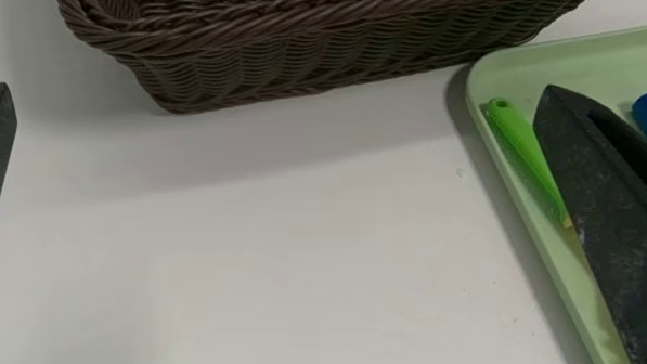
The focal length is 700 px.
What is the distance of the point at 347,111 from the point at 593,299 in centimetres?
15.2

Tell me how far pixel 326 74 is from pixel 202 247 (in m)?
0.117

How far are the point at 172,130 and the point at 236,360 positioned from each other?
0.436 feet

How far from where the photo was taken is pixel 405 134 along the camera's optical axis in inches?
15.38

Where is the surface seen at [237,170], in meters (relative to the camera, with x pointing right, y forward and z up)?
(-0.047, 0.372, 0.006)

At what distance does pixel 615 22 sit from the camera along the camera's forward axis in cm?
45.1

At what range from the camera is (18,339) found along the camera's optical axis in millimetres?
316

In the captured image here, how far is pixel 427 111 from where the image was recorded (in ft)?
1.314

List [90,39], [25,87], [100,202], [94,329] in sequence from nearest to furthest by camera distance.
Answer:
1. [90,39]
2. [94,329]
3. [100,202]
4. [25,87]

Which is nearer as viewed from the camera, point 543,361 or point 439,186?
point 543,361

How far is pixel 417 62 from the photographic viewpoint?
0.400 metres

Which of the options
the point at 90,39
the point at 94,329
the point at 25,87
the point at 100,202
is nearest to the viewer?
the point at 90,39

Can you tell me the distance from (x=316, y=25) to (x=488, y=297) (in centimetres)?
14.9

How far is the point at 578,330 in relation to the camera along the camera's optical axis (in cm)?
33.7

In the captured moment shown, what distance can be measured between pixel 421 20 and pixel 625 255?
0.255 m

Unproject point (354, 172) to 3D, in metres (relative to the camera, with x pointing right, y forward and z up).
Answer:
(0.015, 0.376, 0.006)

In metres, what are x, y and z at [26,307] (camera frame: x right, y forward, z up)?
(-0.143, 0.324, -0.061)

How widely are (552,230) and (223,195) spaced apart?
161 millimetres

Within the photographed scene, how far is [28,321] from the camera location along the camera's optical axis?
1.051 ft

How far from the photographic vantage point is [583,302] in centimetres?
34.0

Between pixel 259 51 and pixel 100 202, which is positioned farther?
pixel 100 202

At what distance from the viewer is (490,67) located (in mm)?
408

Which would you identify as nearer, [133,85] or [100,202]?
[100,202]
